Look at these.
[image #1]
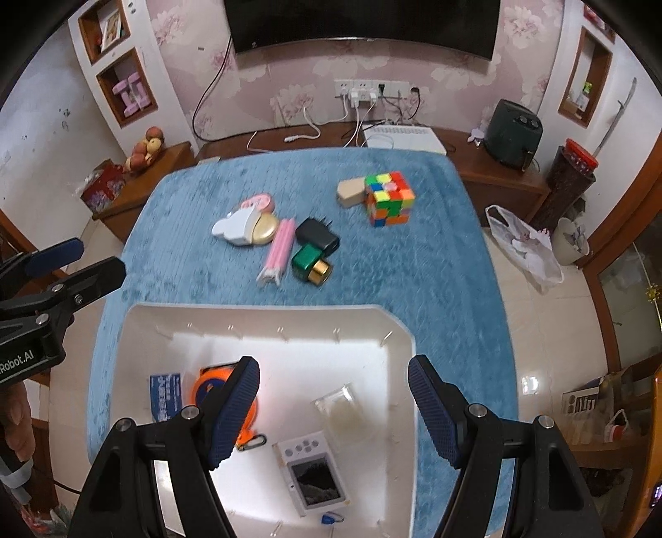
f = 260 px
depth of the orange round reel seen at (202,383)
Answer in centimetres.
23.8
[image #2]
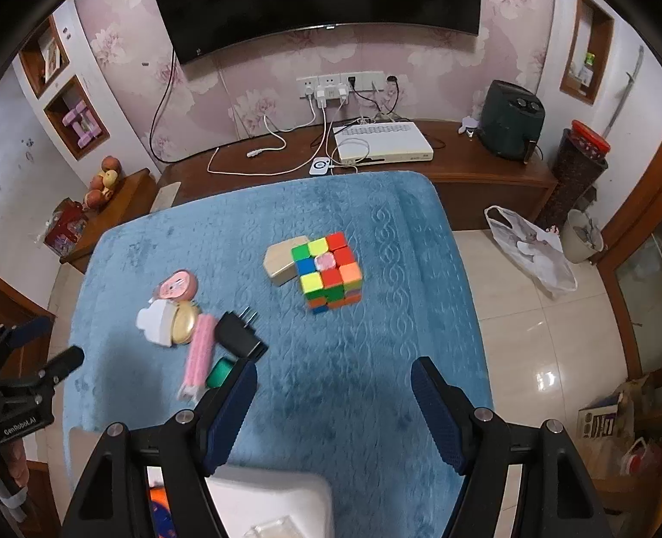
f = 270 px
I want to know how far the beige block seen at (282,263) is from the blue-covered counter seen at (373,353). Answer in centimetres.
13.6
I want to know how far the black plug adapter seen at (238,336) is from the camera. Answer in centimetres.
25.1
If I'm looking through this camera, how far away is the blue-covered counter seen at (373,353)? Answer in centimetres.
24.9
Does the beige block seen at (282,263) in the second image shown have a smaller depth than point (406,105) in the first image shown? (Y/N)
Y
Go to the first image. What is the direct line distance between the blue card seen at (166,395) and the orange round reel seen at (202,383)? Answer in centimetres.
5.6
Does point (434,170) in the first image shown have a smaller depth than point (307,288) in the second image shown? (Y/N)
N
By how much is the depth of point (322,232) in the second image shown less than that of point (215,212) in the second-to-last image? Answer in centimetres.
6.4
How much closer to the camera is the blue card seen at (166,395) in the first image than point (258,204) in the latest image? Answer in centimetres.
14.1
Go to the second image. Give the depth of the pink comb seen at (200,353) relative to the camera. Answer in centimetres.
24.8
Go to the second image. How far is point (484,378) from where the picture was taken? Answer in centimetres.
21.9
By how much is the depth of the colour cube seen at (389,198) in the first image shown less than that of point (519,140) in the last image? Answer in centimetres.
41.6
